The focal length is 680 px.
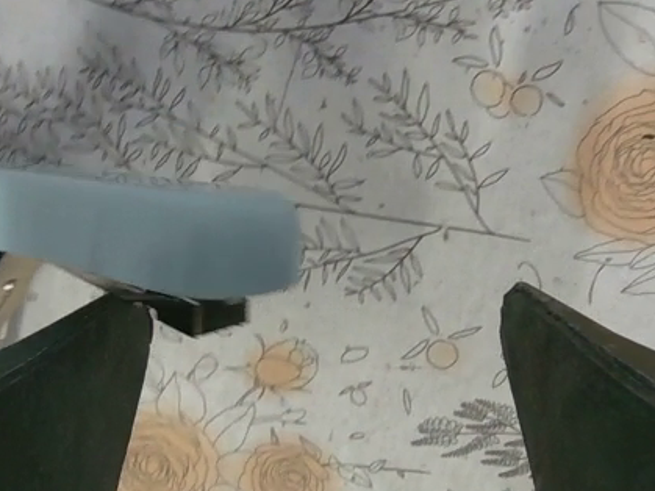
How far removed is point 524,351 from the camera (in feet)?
0.436

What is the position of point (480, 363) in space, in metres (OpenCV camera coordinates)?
(0.045, 0.034, 0.200)

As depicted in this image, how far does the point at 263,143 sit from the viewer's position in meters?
0.183

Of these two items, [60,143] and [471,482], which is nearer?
[60,143]

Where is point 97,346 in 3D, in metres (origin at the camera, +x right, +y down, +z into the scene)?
(-0.039, 0.017, 0.116)

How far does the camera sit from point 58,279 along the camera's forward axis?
19.9 centimetres

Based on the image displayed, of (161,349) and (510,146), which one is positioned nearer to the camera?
(510,146)

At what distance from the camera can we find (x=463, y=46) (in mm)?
172

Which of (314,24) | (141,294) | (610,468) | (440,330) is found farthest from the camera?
(440,330)

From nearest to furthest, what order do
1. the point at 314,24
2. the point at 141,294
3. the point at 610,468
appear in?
1. the point at 610,468
2. the point at 141,294
3. the point at 314,24

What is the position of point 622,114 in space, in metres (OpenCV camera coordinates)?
(0.077, -0.034, 0.175)

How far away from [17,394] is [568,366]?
0.081 meters

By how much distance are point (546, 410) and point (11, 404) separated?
0.085 meters

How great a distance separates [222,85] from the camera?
0.178 meters

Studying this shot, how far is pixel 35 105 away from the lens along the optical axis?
0.600ft

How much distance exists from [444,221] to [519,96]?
0.127ft

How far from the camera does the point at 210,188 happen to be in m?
0.188

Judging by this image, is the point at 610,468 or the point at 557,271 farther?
the point at 557,271

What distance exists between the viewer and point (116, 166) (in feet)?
0.614

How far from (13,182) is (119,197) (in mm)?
32

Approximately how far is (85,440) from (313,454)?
0.112 meters

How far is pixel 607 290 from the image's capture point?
0.625 ft

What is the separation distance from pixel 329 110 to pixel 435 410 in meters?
0.095
